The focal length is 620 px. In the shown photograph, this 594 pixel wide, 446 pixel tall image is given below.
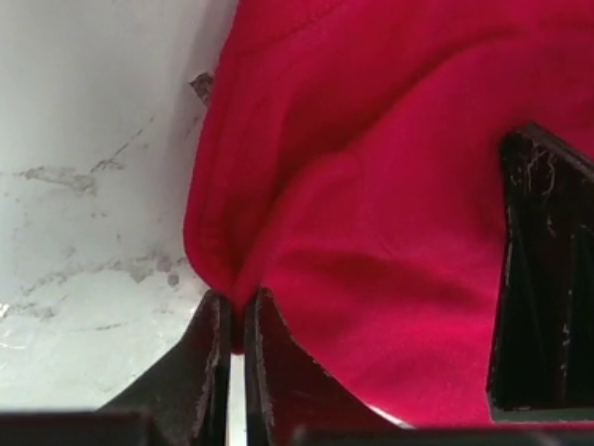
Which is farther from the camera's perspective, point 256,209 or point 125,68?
point 256,209

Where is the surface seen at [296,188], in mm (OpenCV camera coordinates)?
(-1, -9, 157)

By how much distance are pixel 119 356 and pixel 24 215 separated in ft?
0.153

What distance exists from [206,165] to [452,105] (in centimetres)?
7.2

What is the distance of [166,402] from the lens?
0.263ft

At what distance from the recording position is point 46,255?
13.7 centimetres

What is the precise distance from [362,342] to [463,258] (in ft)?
0.129

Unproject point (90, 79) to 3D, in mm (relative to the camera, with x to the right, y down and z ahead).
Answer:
(-43, -30, 126)

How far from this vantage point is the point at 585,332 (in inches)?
5.68

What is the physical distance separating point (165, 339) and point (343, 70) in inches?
3.27

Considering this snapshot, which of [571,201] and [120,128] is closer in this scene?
[120,128]

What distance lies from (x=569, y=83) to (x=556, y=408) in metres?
0.094

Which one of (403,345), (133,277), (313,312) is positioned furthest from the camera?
(403,345)

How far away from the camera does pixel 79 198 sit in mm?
135

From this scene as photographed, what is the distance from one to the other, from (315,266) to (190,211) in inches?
1.58

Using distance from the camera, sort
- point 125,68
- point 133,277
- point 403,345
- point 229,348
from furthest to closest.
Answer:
point 403,345 → point 133,277 → point 125,68 → point 229,348

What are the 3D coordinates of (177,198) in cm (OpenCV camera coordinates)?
(-2.9, -0.6, 14.7)

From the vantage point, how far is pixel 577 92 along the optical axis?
18.8 cm

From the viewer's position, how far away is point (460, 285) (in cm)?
19.3

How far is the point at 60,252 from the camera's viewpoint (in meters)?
0.138

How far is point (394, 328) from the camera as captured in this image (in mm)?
186

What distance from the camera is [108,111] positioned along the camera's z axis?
0.130 metres

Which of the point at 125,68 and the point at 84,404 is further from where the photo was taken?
the point at 84,404
